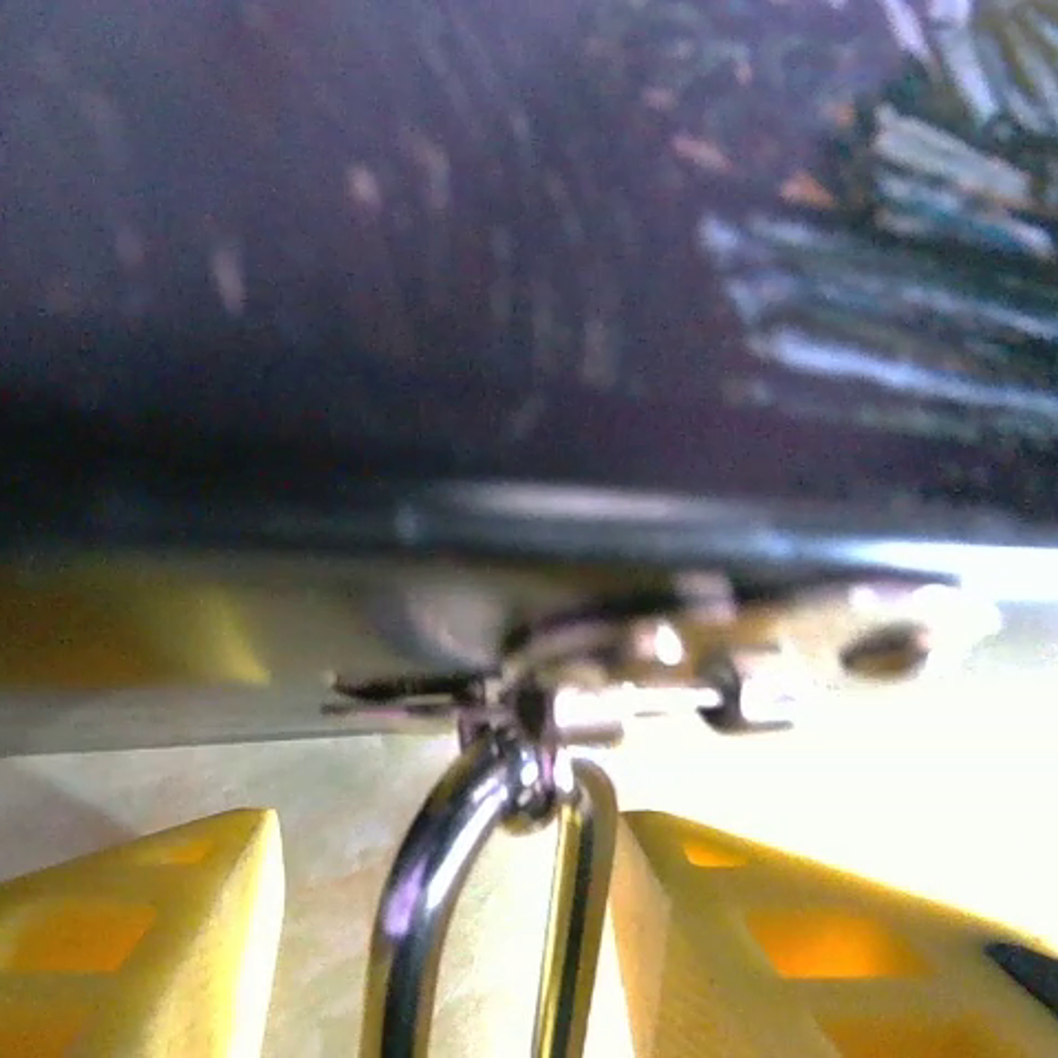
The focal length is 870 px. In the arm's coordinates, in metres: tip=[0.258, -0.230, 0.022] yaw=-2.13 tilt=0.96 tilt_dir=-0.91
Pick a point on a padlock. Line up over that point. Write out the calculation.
Padlock: pixel (578, 926)
Where the gripper would land: (398, 805)
Error right in the picture ~ 0.013 m
Error up in the picture ~ -0.013 m
Picture right, in the arm's axes = (cos(yaw), sin(yaw)) = (cos(-2.13), sin(-2.13)) = (-0.531, -0.848)
Picture up, in the arm's axes = (-sin(yaw), cos(yaw)) = (0.848, -0.531)
Move = error right * picture right + error up * picture up = 0.013 * (-0.531, -0.848) + (-0.013) * (0.848, -0.531) = (-0.018, -0.004) m
Goal = tip + move = (0.258, -0.230) + (-0.018, -0.004) = (0.240, -0.234) m
Distance to move = sqrt((-0.018)**2 + (-0.004)**2) = 0.018 m
Lined up already (within 0.02 m)? 0.018 < 0.02, so yes
